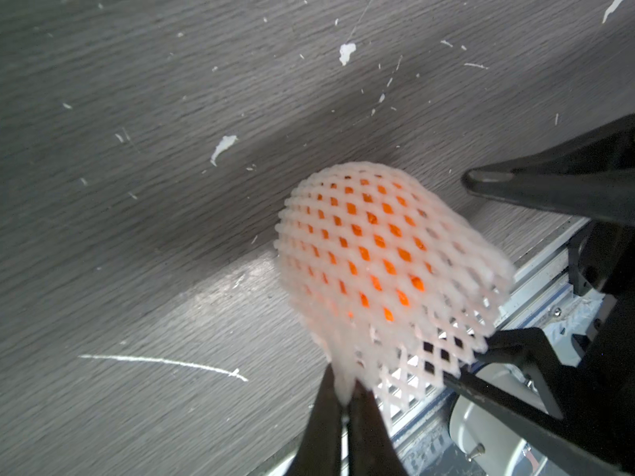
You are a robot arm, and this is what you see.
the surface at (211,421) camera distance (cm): 16.2
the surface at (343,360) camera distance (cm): 7.8
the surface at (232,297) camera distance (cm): 14.5
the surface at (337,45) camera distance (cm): 12.6
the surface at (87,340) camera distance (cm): 12.8
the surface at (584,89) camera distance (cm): 19.2
